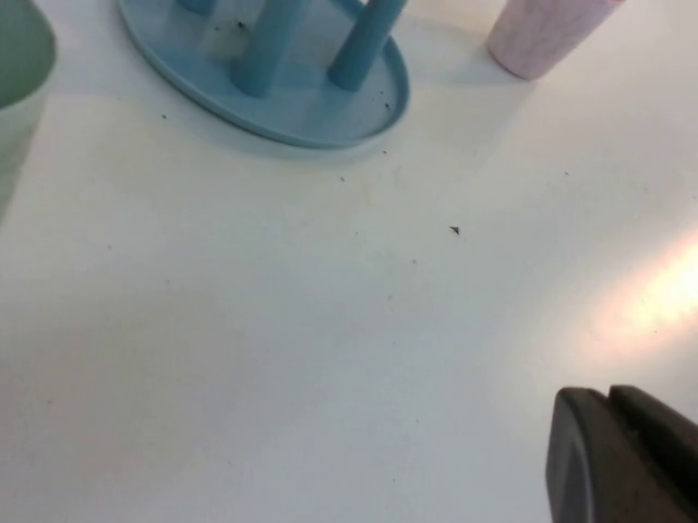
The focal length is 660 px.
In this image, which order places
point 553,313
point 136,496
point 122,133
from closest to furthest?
point 136,496 → point 122,133 → point 553,313

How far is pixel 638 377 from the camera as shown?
37.6cm

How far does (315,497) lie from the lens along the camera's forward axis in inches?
9.87

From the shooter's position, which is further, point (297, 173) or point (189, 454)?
point (297, 173)

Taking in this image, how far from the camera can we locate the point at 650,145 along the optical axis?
56.2 centimetres

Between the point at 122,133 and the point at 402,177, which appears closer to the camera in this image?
the point at 122,133

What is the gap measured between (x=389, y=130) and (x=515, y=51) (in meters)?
0.18

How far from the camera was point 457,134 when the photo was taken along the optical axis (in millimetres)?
442

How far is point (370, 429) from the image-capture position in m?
0.28

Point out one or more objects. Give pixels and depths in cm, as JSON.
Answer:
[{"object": "stand", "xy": [365, 109], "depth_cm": 40.7}]

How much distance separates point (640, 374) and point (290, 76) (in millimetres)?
266

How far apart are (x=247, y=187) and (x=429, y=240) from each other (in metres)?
0.11

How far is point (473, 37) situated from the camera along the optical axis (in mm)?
537

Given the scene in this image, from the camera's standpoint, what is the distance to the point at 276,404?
266mm

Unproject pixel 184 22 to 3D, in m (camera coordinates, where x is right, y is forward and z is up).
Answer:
(-0.092, 0.380, 0.142)

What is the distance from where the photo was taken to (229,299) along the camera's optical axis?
28.6cm

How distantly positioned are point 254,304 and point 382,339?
0.06 meters

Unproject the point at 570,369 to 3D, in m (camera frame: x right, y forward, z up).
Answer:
(0.121, 0.355, -0.053)
